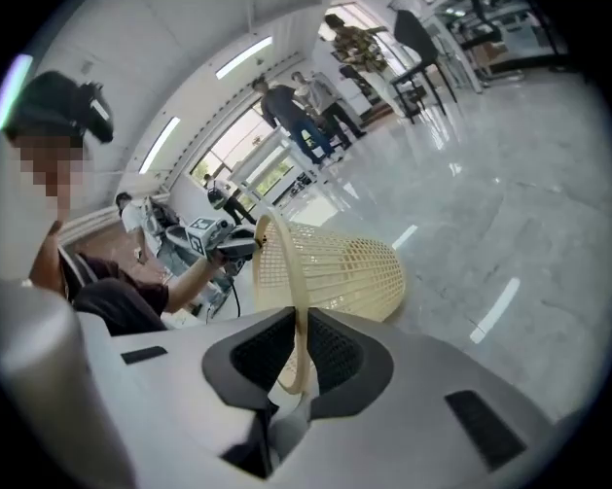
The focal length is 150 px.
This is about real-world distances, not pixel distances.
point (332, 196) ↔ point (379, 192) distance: 50.5 cm
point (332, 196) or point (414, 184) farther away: Point (332, 196)
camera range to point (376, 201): 64.4 cm
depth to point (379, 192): 67.1 cm
